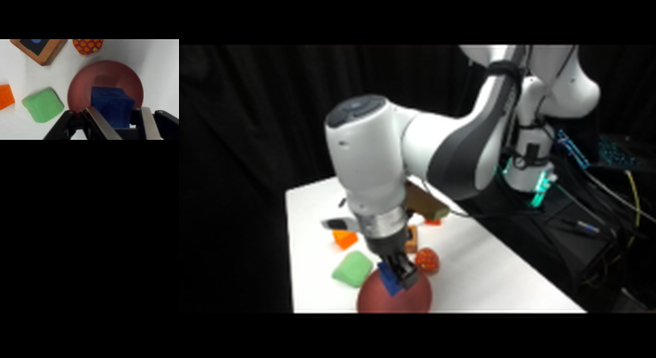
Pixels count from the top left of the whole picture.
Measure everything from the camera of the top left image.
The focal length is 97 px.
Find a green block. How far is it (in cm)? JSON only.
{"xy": [43, 105], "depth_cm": 25.1}
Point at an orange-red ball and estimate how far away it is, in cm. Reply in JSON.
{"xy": [88, 45], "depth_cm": 20.6}
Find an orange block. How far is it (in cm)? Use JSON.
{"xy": [6, 96], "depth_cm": 26.3}
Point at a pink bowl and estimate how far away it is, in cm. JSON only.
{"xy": [84, 81], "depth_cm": 26.2}
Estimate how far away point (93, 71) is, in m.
0.252
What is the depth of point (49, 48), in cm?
21.6
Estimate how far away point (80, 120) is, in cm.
10.7
